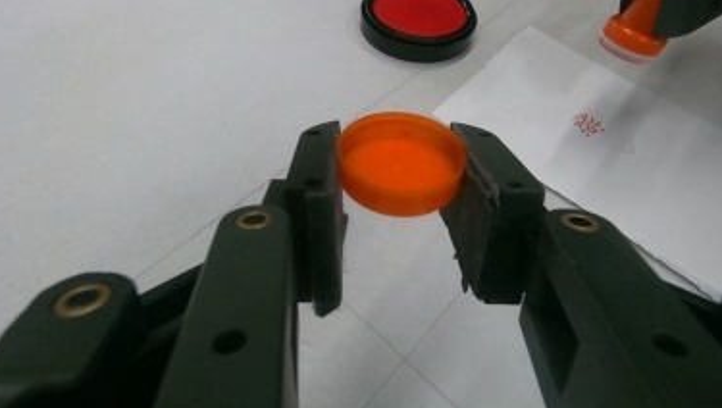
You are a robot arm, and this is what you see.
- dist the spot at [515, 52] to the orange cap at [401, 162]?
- ~20.3 centimeters
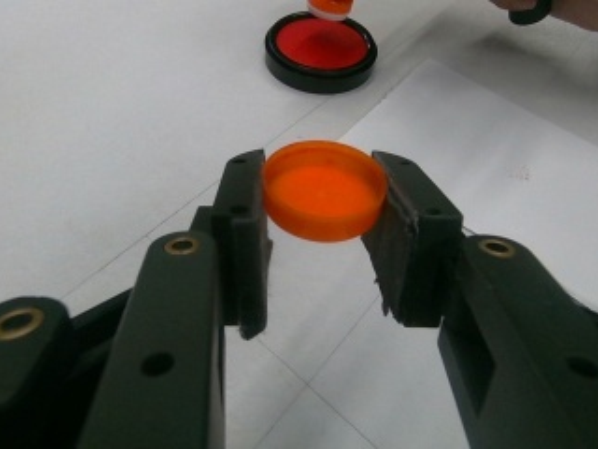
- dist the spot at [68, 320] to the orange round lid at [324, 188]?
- ~6.6 centimeters
